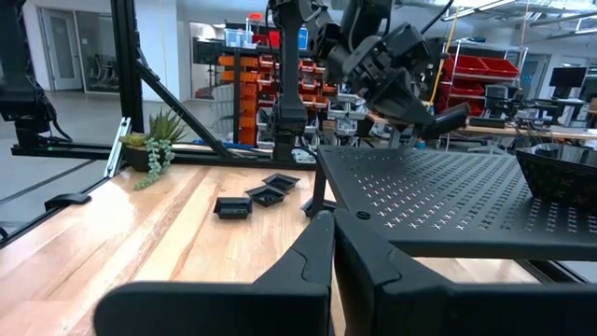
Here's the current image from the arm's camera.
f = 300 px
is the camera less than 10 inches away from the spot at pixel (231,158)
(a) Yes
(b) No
(b) No
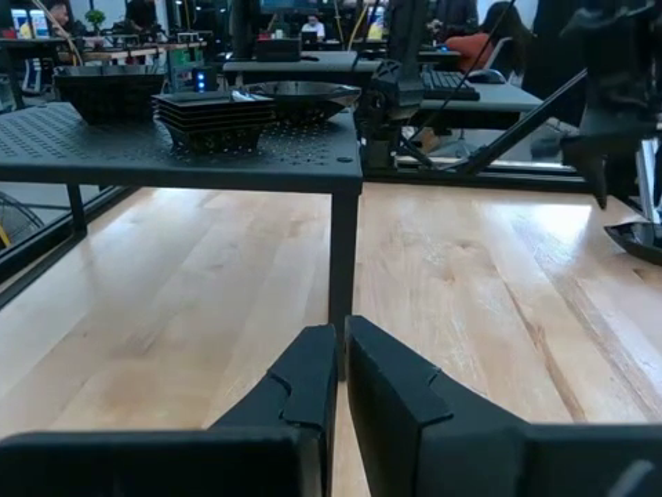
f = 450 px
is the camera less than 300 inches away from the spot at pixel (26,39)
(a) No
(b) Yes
(b) Yes
